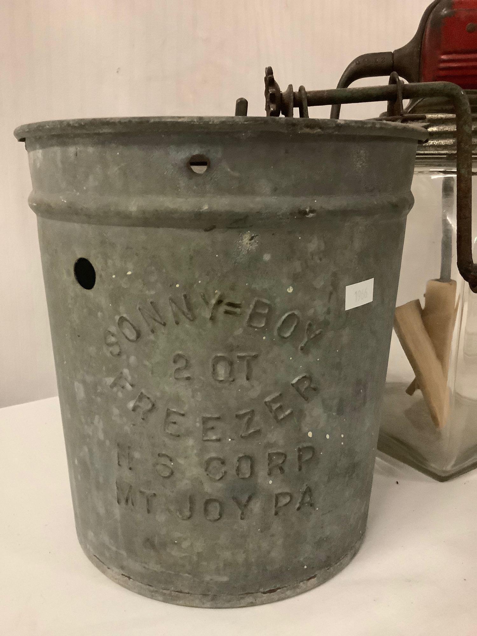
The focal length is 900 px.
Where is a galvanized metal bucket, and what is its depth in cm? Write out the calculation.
Pixel: (221, 342)
Endpoints: (221, 120), (221, 605)
Apparent size = 605 - 120 = 485 px
True size ~ 26.8 cm
Depth = focal length * true size / apparent size = 900 * 26.8 / 485 = 49.7 cm
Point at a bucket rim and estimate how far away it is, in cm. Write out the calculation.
Pixel: (217, 125)
Endpoints: (16, 128), (426, 131)
Apparent size = sqrt((426 - 16)**2 + (131 - 128)**2) = 410 px
True size ~ 20.5 cm
Depth = focal length * true size / apparent size = 900 * 20.5 / 410 = 45.0 cm
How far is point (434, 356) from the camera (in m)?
0.674
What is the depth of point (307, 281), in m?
0.484
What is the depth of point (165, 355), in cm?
48.9
